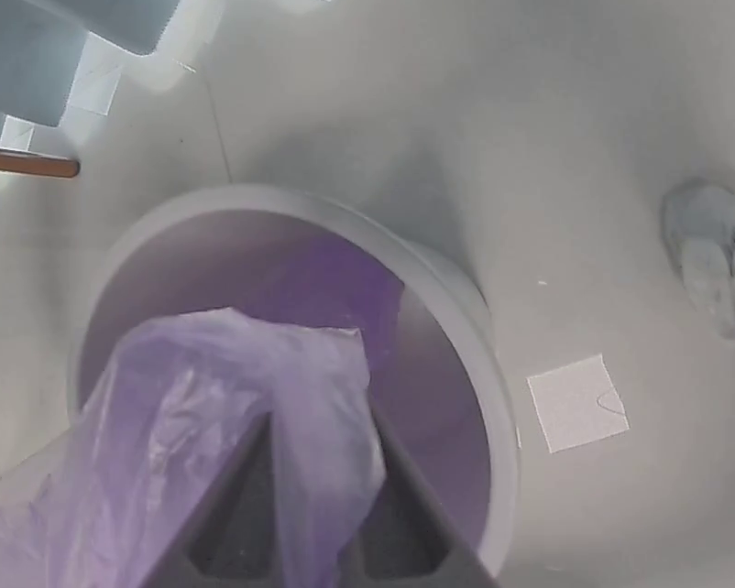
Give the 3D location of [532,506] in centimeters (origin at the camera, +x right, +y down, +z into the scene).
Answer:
(13.8, 18.3, 39.4)

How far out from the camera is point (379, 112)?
39.6 centimetres

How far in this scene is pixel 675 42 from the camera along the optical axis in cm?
32.0

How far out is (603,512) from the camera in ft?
1.245

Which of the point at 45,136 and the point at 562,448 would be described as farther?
the point at 45,136

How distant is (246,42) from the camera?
1.376 feet

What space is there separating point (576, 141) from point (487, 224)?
0.330 feet

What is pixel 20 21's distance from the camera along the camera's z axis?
37.3cm

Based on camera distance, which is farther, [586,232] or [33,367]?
[33,367]

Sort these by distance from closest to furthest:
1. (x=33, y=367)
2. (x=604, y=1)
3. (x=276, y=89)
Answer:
(x=604, y=1) < (x=276, y=89) < (x=33, y=367)

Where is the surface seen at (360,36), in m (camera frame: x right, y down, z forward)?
(-0.003, -0.233, 0.389)

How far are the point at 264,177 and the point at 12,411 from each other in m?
0.553

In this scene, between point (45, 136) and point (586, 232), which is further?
point (45, 136)

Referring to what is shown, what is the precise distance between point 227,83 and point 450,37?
0.229m

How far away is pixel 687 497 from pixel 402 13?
48.8 cm

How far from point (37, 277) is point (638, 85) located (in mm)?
728

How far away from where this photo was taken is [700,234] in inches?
12.90

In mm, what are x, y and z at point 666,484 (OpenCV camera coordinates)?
(244, 169, 365)

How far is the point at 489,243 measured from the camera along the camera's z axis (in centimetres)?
39.0

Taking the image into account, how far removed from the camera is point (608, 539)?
380mm

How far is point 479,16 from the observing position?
0.360 m

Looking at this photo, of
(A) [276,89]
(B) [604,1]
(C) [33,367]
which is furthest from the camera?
(C) [33,367]

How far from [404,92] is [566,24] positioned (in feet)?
0.506
